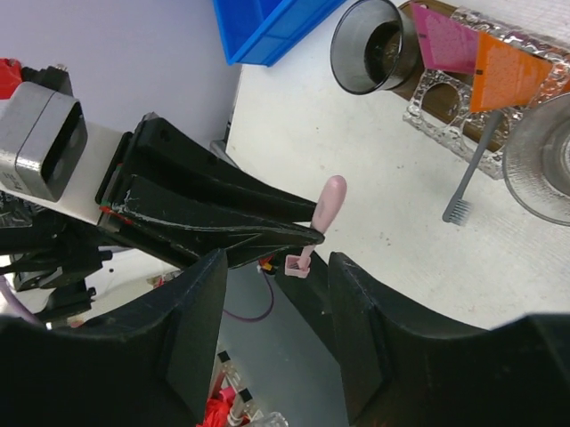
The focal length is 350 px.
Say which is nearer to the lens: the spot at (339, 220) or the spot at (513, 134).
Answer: spot at (513, 134)
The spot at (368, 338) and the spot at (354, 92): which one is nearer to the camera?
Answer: spot at (368, 338)
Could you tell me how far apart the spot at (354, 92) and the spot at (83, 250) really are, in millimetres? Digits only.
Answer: 277
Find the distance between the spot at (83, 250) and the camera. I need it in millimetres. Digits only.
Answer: 289
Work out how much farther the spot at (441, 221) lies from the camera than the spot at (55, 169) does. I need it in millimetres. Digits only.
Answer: 260
